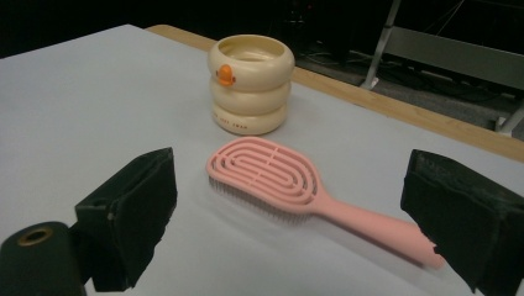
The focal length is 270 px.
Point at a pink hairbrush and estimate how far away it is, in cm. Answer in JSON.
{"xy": [255, 167], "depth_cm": 26.2}
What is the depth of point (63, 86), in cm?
40.8
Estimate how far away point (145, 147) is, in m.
0.320
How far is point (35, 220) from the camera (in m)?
0.241
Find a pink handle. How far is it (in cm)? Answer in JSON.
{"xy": [393, 232], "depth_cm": 21.9}
